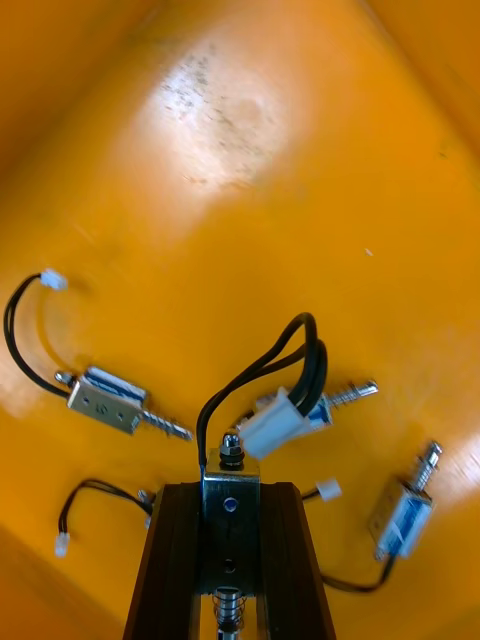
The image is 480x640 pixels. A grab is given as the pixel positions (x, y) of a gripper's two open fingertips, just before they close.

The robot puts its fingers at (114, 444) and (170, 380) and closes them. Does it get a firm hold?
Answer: Yes

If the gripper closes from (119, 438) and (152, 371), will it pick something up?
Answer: Yes

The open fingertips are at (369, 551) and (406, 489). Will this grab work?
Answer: No

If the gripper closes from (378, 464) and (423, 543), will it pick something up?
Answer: Yes

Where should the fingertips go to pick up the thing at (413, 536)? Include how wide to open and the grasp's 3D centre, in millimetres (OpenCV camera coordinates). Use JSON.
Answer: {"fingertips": [[352, 508], [422, 534]], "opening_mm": 37, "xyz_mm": [74, 99, 182]}

